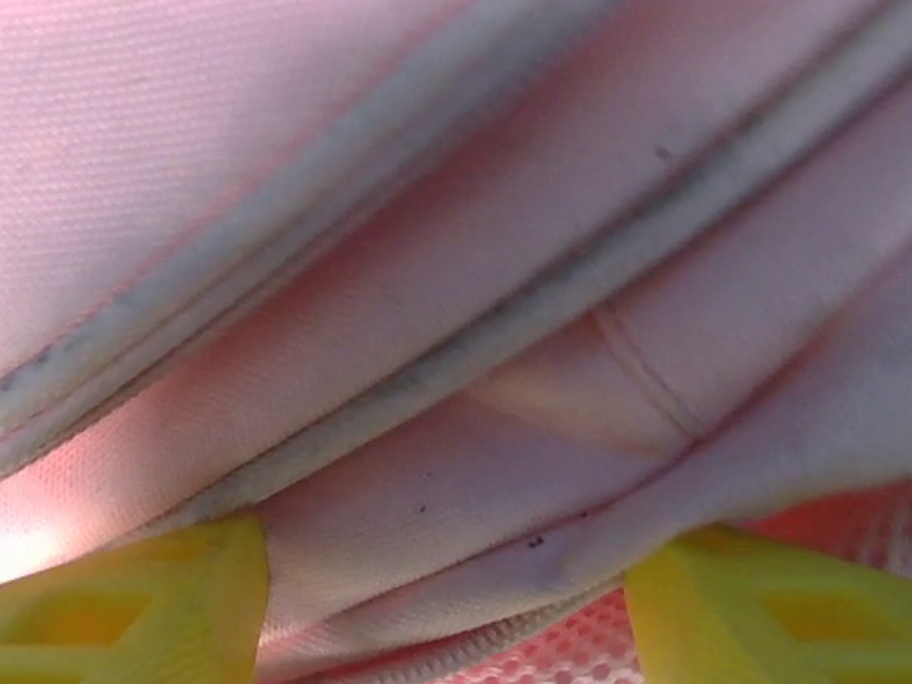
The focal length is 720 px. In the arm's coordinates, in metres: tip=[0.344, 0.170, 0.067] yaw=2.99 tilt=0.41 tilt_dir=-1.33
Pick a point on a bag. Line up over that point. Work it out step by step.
Bag: pixel (449, 294)
Spot straight below the gripper: (443, 546)
Error right in the image ≈ 0.002 m
Error up in the image ≈ 0.035 m
Image right, in the arm's axes = (cos(yaw), sin(yaw)) = (cos(2.99), sin(2.99)) = (-0.989, 0.151)
Image up, in the arm's axes = (-sin(yaw), cos(yaw)) = (-0.151, -0.989)
Move = error right × image right + error up × image up = 0.002 × (-0.989, 0.151) + 0.035 × (-0.151, -0.989) = (-0.007, -0.034) m
Target = tip + move = (0.344, 0.170) + (-0.007, -0.034) = (0.337, 0.136) m
Distance to move = √((-0.007)² + (-0.034)²) = 0.035 m
Lined up before the move (within 0.02 m)? 0.035 ≥ 0.02, so no
